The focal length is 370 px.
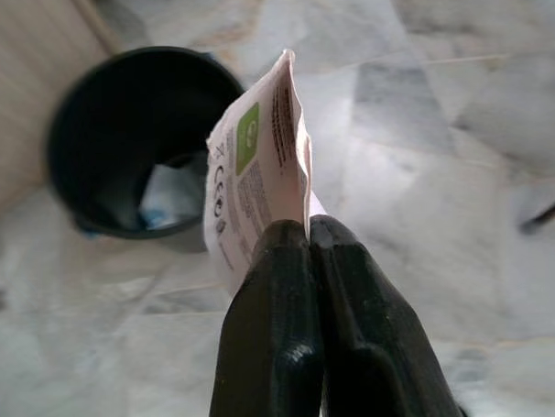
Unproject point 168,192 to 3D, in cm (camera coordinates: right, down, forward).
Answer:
(-22.8, -3.3, 78.7)

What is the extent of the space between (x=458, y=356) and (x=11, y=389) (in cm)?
86.1

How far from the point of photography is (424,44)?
34.00 inches

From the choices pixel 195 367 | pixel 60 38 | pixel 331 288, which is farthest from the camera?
pixel 195 367

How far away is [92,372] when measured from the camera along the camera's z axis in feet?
2.356

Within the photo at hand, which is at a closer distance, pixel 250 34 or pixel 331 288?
pixel 331 288

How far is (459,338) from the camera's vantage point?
2.225 ft

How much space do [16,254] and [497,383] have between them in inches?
38.36

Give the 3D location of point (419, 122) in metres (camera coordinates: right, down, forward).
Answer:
(0.314, -0.190, 0.821)

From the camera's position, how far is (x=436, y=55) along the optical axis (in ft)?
2.810

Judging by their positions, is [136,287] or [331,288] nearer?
[331,288]

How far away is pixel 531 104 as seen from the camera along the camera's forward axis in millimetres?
834

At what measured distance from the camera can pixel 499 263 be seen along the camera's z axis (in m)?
0.750

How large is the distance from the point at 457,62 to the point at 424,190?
32.0cm

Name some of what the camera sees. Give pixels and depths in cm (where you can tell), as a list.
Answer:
- black rubbish bin (129, 135)
- white printed wrapper (258, 168): 13.7 cm
- marble floor (418, 104): 82.9 cm

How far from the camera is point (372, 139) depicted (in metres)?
0.809

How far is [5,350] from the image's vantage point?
2.501 feet

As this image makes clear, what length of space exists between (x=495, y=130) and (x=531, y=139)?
0.080 meters
